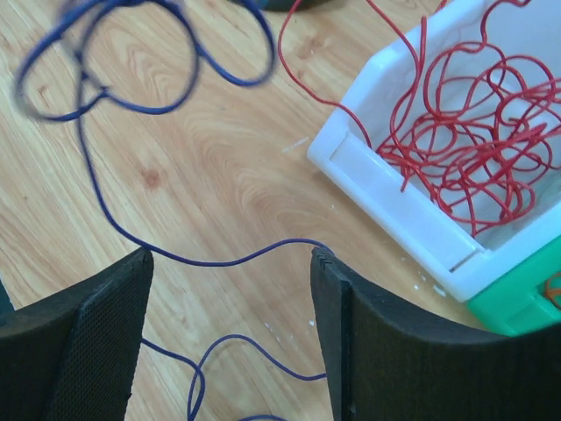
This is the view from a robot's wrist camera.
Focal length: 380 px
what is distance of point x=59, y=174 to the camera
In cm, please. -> Point x=59, y=174 sits about 25.5 cm away.
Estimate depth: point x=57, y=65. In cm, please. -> About 29.7 cm from the camera.
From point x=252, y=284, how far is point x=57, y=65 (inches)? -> I'd say 9.7 in.
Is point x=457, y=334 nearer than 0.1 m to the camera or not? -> Yep
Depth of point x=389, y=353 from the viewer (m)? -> The camera is 0.070 m from point x=389, y=353.
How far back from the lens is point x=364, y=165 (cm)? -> Its depth is about 21.7 cm.
